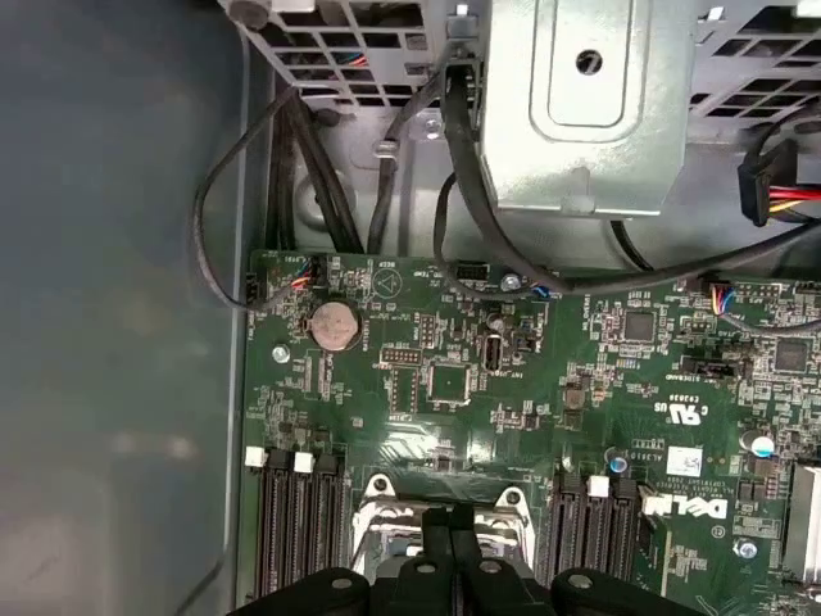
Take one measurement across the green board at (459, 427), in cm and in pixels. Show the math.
Actual span ~ 22.6 cm
Edges: (245, 407), (797, 459)
Apparent span = sqrt((797 - 245)**2 + (459 - 407)**2) = 554 px
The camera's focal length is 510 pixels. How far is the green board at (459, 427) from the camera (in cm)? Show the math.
Distance = focal length * actual span / apparent span = 510 * 22.6 / 554 = 20.8 cm
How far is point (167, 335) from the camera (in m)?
0.166
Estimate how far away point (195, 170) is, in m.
0.175
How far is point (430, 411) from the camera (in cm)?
21.2
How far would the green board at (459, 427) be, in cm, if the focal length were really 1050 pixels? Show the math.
Distance = focal length * actual span / apparent span = 1050 * 22.6 / 554 = 42.8 cm
